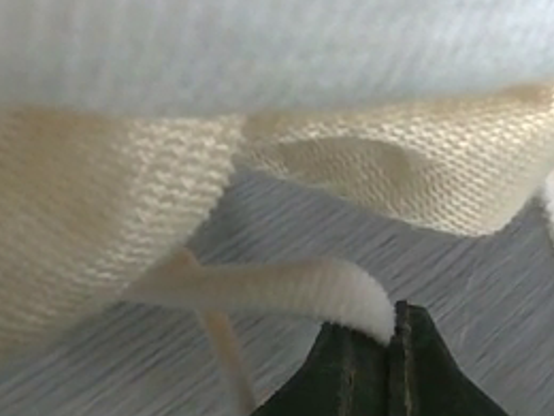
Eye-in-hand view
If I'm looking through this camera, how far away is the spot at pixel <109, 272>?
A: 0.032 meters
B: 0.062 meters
B
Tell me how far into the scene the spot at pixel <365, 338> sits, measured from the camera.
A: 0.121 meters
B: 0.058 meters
A
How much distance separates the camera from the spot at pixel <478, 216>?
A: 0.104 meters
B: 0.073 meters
B
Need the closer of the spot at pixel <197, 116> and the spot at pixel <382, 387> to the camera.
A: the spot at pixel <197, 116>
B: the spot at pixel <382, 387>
A
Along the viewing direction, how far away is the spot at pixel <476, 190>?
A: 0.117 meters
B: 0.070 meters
B
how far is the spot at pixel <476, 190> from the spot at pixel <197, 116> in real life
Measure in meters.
0.026 meters
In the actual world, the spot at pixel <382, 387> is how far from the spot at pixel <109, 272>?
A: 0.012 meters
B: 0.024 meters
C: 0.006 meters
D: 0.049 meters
D
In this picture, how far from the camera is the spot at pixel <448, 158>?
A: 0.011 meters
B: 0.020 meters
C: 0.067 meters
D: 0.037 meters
C
